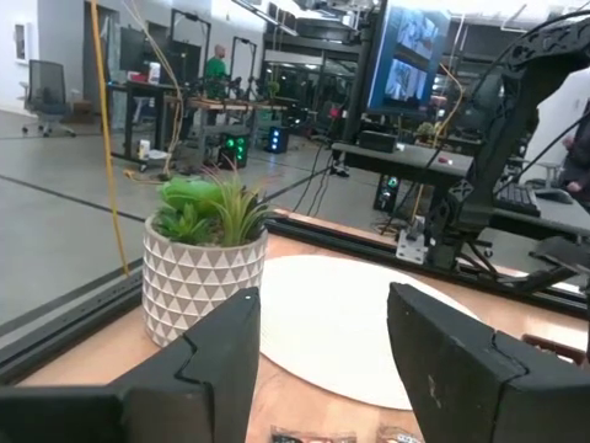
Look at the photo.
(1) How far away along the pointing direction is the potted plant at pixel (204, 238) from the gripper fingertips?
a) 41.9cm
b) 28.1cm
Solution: b
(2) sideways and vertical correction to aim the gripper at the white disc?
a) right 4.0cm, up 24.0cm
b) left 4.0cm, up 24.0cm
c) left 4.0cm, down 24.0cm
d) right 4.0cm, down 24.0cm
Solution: d
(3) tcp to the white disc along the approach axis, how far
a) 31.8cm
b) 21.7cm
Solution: a
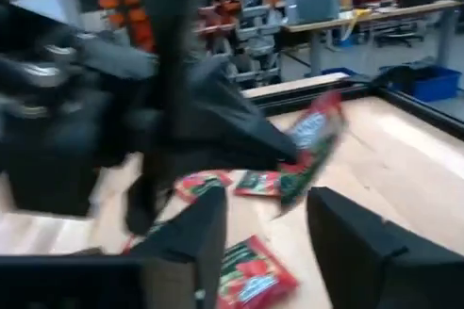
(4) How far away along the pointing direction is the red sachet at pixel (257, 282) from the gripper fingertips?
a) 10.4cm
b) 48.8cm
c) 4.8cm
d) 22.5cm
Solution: a
